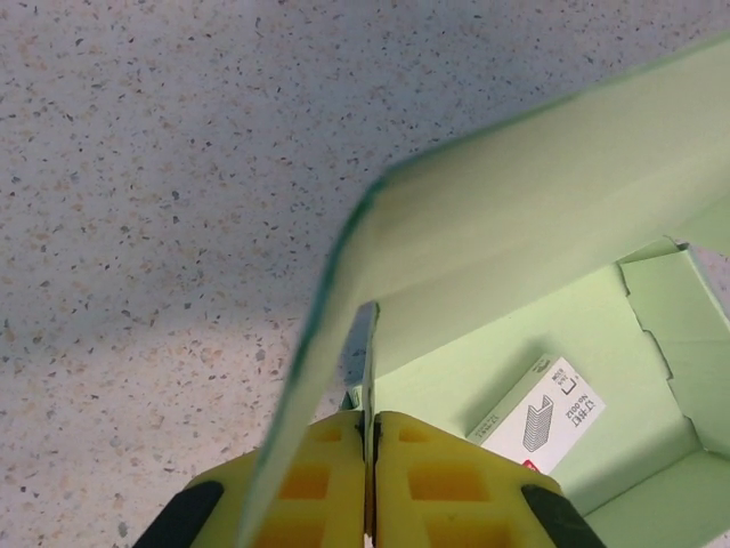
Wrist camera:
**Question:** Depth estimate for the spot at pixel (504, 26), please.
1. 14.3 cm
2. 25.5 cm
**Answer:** 2

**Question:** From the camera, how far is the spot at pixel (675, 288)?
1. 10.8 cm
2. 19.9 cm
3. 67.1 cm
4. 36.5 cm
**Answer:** 2

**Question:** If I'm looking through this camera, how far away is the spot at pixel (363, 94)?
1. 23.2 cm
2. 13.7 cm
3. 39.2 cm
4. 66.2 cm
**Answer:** 1

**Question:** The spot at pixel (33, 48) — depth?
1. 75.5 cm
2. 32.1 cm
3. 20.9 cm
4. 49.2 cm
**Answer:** 3

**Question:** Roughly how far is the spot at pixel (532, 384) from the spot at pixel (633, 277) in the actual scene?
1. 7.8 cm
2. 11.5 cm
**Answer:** 1

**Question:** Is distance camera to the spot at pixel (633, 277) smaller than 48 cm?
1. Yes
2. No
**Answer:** 1

